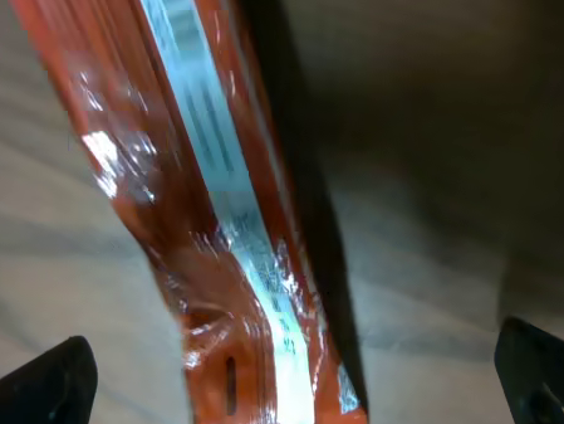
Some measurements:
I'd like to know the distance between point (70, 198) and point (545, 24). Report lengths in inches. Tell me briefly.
Around 5.0 inches.
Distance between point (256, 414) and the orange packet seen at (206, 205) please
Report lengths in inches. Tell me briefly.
2.2 inches or so.
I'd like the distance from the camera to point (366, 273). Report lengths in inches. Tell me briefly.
About 4.2 inches from the camera.
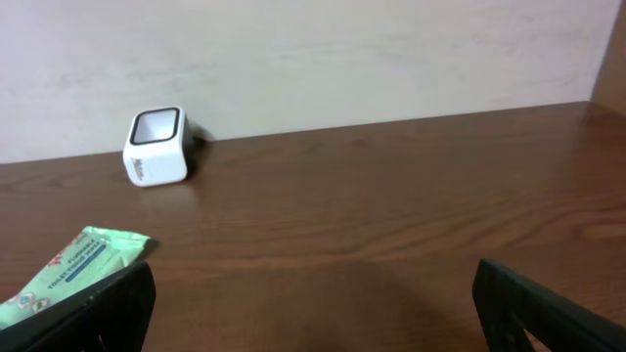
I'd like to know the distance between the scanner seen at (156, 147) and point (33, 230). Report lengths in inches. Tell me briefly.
Around 7.6 inches.
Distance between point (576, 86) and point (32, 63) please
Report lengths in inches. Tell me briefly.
37.6 inches or so.
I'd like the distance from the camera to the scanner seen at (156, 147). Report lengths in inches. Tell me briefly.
About 18.2 inches from the camera.
